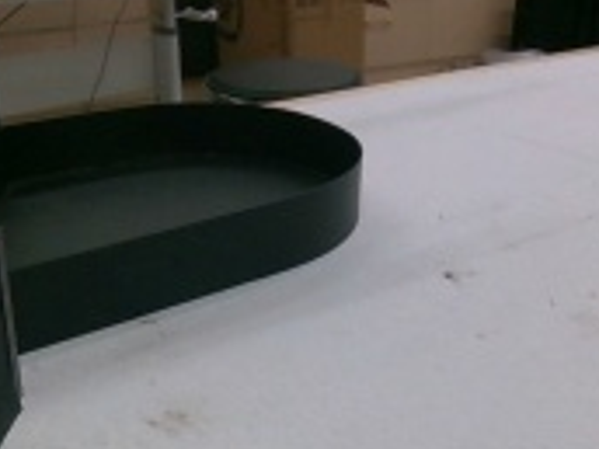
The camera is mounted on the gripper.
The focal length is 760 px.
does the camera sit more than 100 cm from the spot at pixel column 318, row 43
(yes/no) Yes
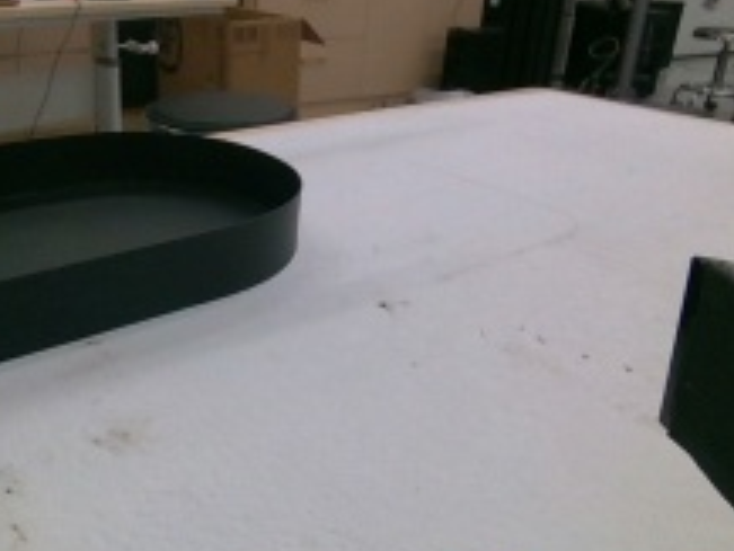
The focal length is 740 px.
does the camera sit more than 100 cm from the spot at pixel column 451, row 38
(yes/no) Yes
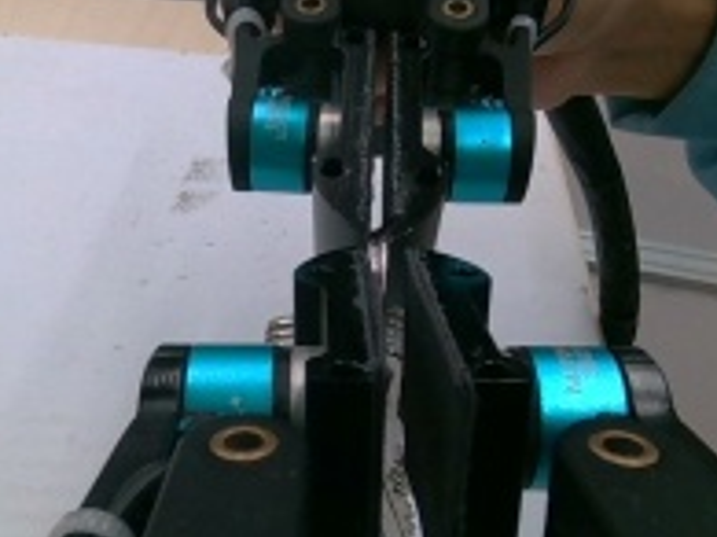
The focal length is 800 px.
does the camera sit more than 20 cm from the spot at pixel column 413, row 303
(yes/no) No
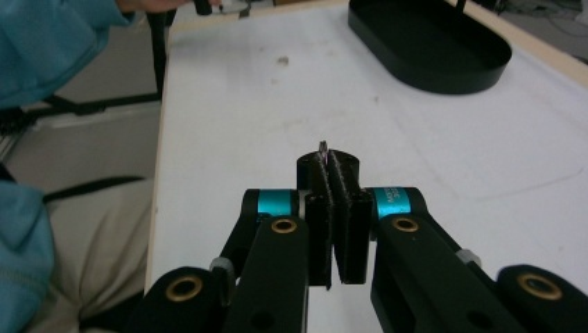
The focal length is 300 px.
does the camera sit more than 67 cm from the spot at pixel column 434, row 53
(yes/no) No
